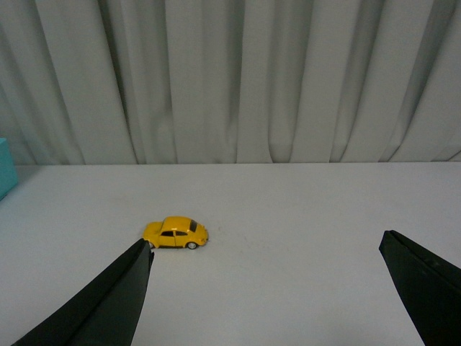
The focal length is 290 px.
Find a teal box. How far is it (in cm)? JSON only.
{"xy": [9, 176], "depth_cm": 58.4}
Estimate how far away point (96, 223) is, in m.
0.500
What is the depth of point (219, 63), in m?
0.548
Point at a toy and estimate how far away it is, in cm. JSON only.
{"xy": [178, 231], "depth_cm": 41.0}
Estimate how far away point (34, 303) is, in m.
0.371
